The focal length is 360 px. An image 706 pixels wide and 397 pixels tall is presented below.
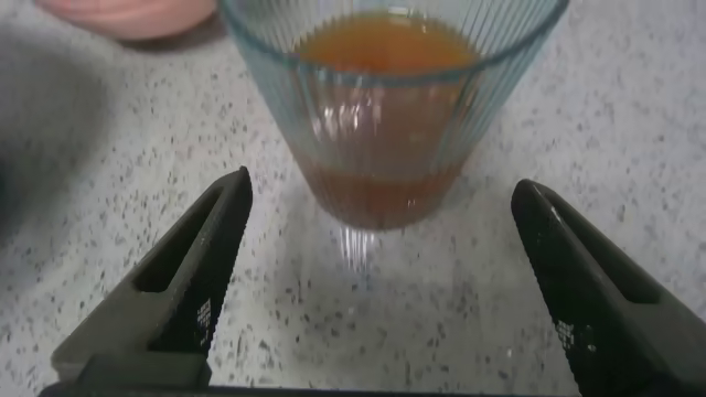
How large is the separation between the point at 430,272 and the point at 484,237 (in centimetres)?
3.1

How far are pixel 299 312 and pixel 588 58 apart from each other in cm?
21.2

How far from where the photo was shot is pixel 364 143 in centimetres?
8.9

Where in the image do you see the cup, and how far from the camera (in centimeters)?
(385,105), 7.4 centimeters

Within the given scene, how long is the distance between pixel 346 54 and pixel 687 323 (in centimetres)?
12.0

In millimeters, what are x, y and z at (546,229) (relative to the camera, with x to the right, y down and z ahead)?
(56, 8, 102)

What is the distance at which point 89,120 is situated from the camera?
0.656ft

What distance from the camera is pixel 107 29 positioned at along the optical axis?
0.606 ft

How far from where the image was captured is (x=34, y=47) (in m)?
0.225

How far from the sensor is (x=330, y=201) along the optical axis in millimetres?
146

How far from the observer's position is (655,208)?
16.5 centimetres

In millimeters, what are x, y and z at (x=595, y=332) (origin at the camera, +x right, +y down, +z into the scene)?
(55, 29, 79)

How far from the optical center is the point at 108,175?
0.185 meters

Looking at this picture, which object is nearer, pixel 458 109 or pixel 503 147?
pixel 458 109

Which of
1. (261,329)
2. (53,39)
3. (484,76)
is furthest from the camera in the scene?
(53,39)

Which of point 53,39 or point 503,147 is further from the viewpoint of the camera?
point 53,39

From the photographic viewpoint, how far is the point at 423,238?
6.46 inches

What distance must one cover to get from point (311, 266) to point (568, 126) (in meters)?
0.150
